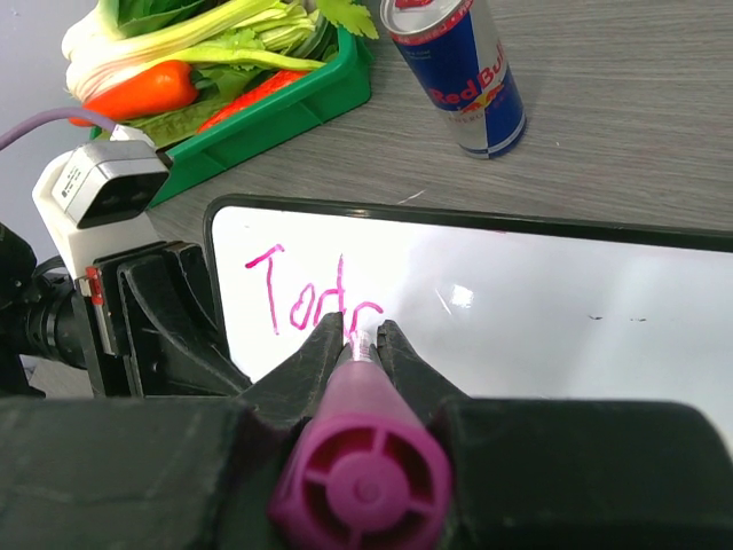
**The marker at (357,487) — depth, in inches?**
about 1.9 in

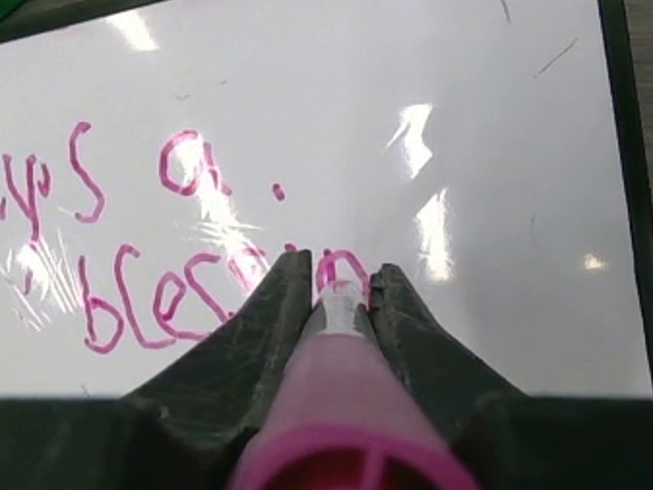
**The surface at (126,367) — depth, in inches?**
about 10.3 in

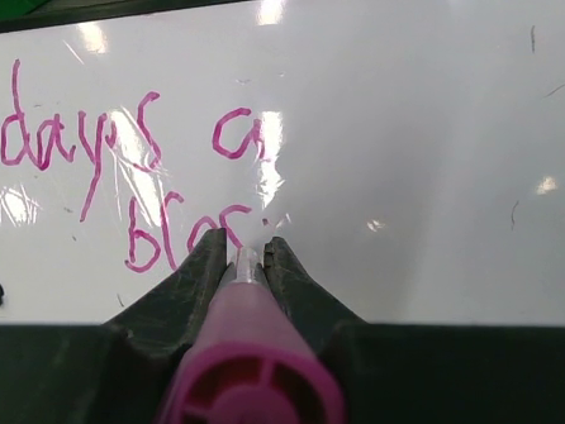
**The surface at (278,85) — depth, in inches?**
about 6.9 in

